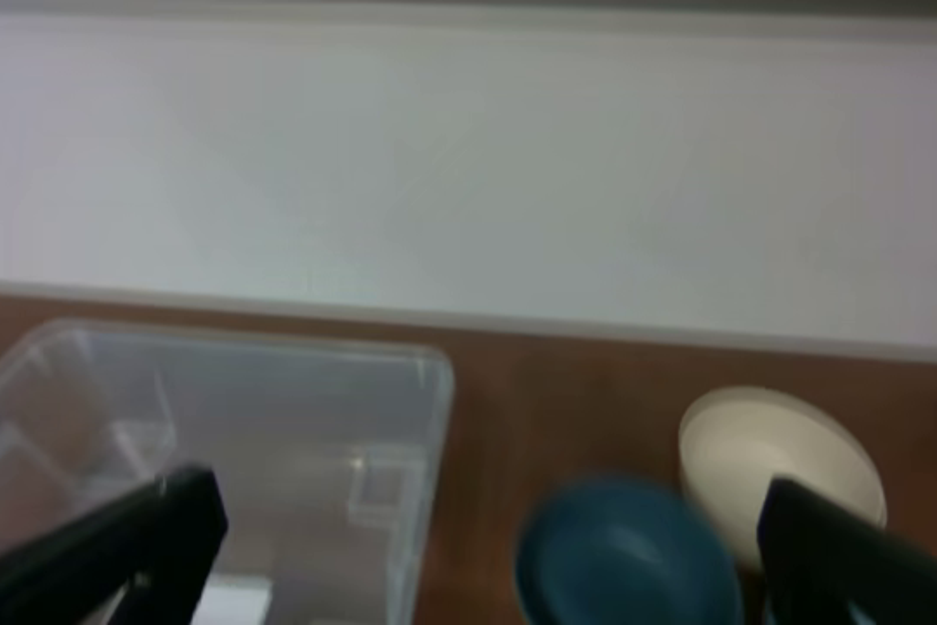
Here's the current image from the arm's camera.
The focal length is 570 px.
How far ahead of the fingertips is the blue bowl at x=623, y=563, measured along the gripper's pointing direction? (Unit: meters) Number only. -> 0.28
Find the gripper-frame vertical offset from the pointing axis to the blue bowl. (Unit: meters) Number only. Count up as positive. -> -0.33
The blue bowl, left of the hand or right of it? -> right
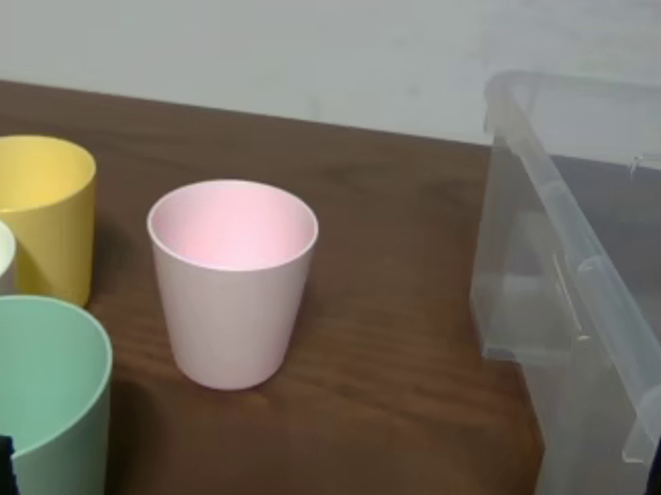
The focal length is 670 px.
How far ahead of the fingertips is the green cup at x=1, y=369, measured along the gripper's pointing direction? (Unit: meters) Number only. -> 0.13
The pink cup at x=231, y=229, left of the hand or right of it? -> left
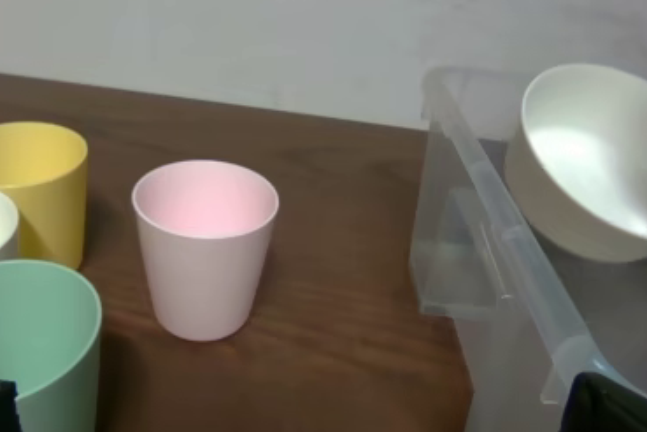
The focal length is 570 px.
How far ahead of the fingertips is the green cup at x=6, y=324, measured along the gripper's pointing direction? (Unit: meters) Number only. -> 0.13
The container at x=560, y=316, left of the hand or right of it? -> right
